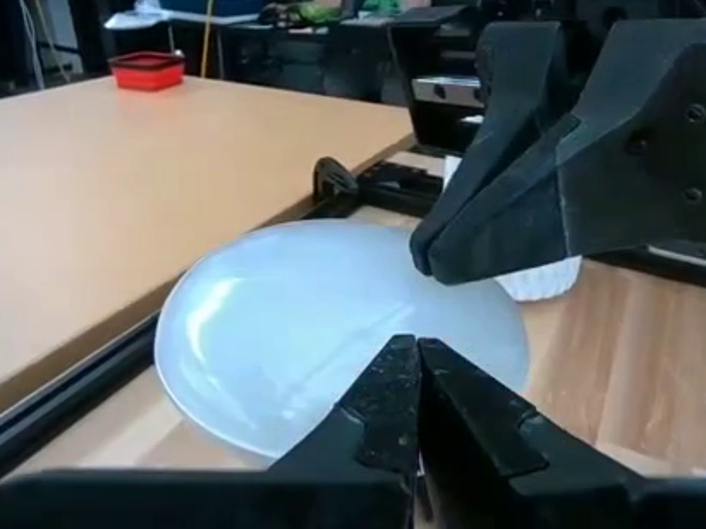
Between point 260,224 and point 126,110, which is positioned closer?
point 260,224

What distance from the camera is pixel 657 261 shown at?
479mm

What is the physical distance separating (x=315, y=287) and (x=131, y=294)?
33.9 cm

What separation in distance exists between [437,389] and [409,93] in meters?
0.166

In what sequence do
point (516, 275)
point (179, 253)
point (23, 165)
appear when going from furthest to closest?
1. point (23, 165)
2. point (179, 253)
3. point (516, 275)

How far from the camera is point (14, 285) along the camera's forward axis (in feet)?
1.494

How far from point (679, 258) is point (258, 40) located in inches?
82.53

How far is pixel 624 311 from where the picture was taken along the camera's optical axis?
43.6 cm

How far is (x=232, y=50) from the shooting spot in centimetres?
229.0

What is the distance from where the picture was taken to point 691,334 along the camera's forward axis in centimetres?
41.3

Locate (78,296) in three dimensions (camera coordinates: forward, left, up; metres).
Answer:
(0.445, 0.222, -0.026)

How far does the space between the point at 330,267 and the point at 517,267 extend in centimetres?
5.2

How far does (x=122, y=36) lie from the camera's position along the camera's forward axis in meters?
2.378

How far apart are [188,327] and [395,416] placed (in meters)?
0.089

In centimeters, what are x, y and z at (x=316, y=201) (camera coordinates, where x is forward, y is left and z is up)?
(63.9, 4.2, 7.2)

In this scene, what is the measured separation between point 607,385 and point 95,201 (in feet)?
1.743

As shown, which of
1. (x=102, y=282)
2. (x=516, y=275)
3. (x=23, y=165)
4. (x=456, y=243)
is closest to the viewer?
(x=456, y=243)

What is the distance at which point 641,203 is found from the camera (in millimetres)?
145

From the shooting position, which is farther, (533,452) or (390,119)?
(390,119)

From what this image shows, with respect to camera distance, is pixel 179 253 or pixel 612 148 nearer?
pixel 612 148

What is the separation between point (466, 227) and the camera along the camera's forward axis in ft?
0.427

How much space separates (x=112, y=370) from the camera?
0.343 metres

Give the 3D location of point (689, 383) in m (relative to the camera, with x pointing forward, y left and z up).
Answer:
(0.365, -0.222, -0.079)
